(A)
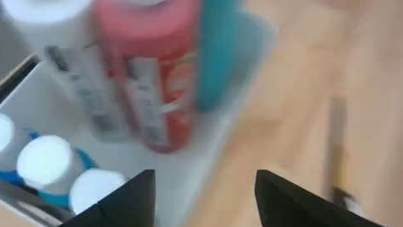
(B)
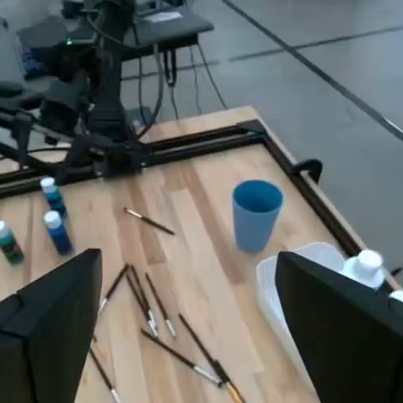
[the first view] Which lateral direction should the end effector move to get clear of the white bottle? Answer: right
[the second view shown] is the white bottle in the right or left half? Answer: right
